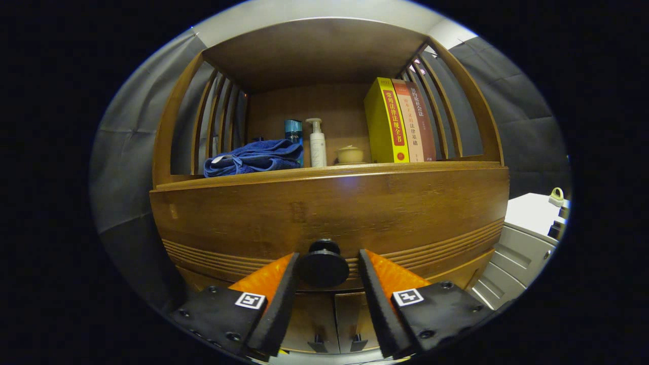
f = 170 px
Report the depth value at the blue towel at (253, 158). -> 25.4 centimeters.
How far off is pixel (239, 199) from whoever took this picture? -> 13.9 centimeters.
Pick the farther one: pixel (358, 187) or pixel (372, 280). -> Pixel (358, 187).
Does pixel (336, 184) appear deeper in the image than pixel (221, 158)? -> No.
